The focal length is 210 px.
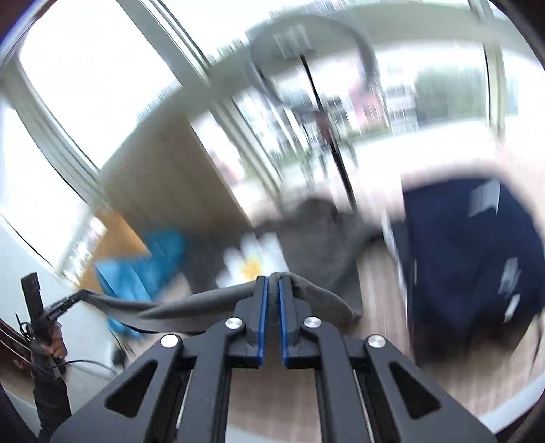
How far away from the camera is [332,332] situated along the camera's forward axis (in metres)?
0.070

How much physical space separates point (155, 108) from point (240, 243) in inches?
19.56

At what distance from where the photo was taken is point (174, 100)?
1.553 feet

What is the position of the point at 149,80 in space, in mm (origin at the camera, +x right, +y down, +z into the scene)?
(-383, -466, 463)

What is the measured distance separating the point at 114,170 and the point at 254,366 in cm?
89.3

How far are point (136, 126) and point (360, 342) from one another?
763mm

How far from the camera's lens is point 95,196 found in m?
0.727

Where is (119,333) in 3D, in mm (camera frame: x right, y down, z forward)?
(-618, 434, 619)

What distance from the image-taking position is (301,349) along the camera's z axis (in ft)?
0.222

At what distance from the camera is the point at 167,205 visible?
67.9 centimetres

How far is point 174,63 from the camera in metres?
0.402

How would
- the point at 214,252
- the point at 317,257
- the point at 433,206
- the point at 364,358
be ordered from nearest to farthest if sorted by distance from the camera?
the point at 364,358, the point at 433,206, the point at 317,257, the point at 214,252

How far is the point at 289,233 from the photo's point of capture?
56.0 cm

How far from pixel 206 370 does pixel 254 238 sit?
562 mm

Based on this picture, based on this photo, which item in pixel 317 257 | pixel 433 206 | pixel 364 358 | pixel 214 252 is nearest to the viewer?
pixel 364 358

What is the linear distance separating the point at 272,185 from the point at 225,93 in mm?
344

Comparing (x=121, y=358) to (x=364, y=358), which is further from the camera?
(x=121, y=358)

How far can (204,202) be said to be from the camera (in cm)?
63.9

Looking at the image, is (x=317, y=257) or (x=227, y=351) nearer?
(x=227, y=351)

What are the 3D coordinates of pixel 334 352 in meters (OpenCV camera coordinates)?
(0.022, 0.042, 0.060)

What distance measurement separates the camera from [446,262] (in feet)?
0.665

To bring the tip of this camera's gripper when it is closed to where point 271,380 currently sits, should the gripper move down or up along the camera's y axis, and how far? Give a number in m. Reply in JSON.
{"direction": "down", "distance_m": 0.263}

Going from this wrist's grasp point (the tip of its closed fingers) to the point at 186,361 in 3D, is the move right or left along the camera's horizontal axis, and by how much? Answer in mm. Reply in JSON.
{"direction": "left", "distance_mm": 33}

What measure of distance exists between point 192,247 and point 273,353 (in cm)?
49.3

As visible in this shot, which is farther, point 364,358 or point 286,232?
point 286,232

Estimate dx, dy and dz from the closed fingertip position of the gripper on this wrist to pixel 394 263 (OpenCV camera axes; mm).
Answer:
(251, 37, 242)

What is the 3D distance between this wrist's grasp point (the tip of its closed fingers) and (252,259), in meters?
0.443
